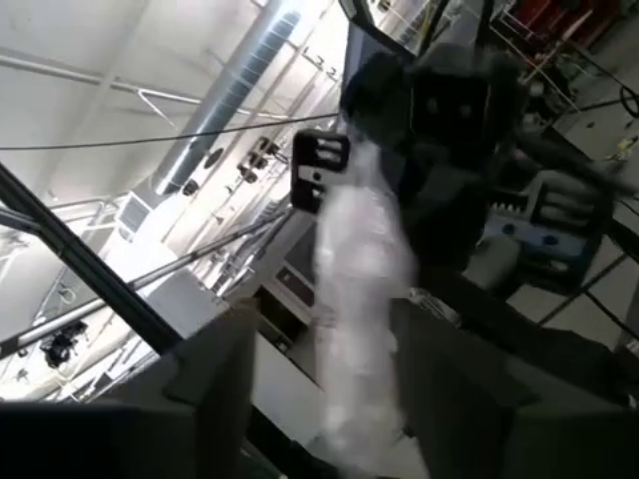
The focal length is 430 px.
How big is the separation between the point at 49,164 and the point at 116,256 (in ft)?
3.85

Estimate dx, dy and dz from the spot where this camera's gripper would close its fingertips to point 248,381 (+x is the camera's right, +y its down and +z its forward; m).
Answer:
(-0.016, 0.011, -0.021)

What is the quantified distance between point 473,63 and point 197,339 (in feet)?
0.72

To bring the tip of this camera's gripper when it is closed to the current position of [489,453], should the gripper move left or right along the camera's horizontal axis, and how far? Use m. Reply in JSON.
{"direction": "right", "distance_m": 0.024}

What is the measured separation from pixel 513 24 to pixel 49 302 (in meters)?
5.67

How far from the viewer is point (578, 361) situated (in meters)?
0.54

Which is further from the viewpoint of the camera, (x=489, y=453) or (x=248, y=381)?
(x=248, y=381)

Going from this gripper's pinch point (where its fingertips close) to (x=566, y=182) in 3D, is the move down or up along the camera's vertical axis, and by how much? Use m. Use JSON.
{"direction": "up", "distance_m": 0.048}

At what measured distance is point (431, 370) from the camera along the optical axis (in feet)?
0.27

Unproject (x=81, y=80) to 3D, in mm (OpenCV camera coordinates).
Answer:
(-1499, -1004, 2593)

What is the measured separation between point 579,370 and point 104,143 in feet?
11.15

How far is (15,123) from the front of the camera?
2381 millimetres

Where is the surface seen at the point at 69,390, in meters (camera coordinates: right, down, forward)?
(-2.988, 1.810, 4.892)

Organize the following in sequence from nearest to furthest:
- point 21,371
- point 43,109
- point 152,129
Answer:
point 43,109 < point 152,129 < point 21,371

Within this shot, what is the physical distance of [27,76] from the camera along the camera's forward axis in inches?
88.73

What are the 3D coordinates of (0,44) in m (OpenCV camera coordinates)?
(-1.598, -0.979, 2.019)

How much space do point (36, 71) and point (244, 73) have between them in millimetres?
1563

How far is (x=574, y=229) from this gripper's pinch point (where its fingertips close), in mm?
181

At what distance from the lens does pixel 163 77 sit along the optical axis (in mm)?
3241

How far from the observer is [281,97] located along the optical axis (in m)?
4.73

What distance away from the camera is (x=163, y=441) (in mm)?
44

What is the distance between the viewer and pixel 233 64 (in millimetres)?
3405

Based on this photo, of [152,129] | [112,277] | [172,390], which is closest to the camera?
[172,390]

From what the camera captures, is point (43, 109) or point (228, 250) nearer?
point (43, 109)

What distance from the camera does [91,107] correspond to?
281.3 centimetres

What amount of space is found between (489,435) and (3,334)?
14.748 ft

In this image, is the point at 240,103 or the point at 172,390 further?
the point at 240,103
